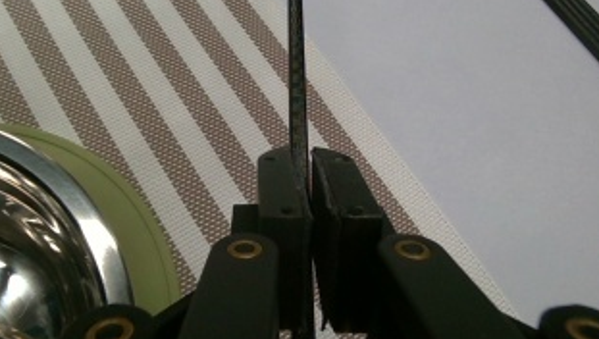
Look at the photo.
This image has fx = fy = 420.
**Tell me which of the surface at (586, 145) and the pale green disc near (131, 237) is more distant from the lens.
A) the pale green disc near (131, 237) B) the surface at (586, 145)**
B

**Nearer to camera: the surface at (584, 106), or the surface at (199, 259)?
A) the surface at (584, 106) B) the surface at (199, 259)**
B

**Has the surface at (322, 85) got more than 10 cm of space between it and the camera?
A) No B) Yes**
B

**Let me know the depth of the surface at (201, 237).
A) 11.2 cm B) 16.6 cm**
B

